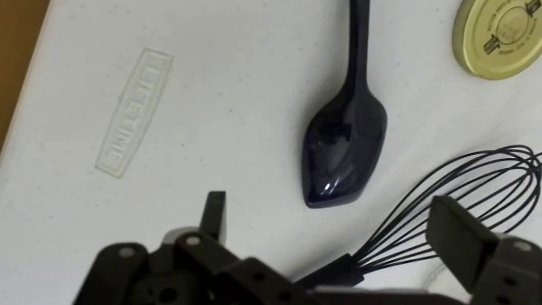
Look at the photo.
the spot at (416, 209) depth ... 28 cm.
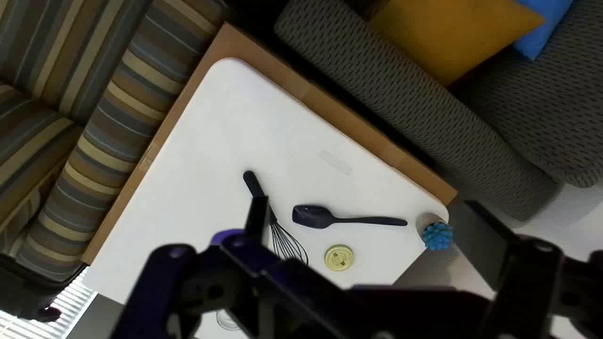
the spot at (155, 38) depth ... 66 cm.
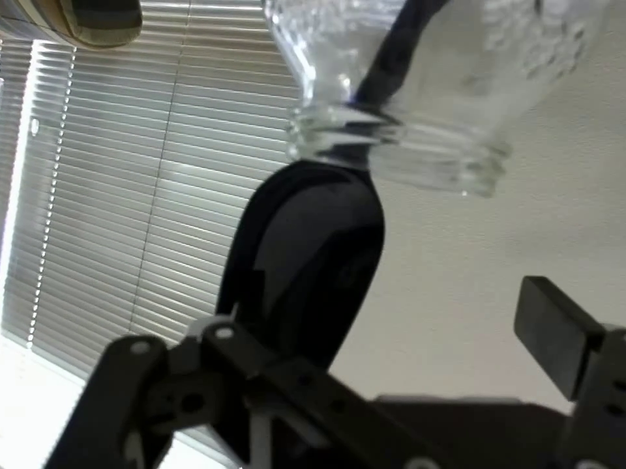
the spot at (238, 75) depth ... 100 cm.
